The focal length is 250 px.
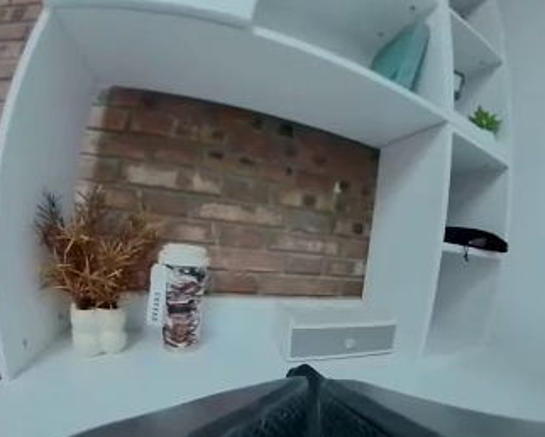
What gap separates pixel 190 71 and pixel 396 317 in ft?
2.10

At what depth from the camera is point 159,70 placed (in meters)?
0.44

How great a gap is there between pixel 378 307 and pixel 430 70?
1.849 ft

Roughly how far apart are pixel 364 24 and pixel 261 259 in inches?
26.88

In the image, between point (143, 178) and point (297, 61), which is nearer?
point (297, 61)

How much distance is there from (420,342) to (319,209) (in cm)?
41.9

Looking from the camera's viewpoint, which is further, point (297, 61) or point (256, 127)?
point (256, 127)

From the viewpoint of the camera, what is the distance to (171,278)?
1.340ft

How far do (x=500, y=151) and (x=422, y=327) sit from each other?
47.6 centimetres

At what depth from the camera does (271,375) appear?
36.7 cm

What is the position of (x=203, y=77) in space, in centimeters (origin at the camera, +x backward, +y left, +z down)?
(-45.7, 13.1, -26.4)

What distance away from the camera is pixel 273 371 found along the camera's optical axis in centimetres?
37.9

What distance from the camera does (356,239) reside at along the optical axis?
0.72 meters

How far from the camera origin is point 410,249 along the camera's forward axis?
0.49 metres

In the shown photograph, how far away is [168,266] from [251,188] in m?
0.30

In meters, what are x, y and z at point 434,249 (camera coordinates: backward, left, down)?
(-0.426, -0.308, 0.054)

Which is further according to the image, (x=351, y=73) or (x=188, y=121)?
(x=188, y=121)

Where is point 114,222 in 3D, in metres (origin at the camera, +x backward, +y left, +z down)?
(-0.550, 0.360, 0.002)

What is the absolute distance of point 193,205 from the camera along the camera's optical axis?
60.0 centimetres

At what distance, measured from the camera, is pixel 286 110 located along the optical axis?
55.4 cm

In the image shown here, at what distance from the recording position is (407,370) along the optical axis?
39.1cm
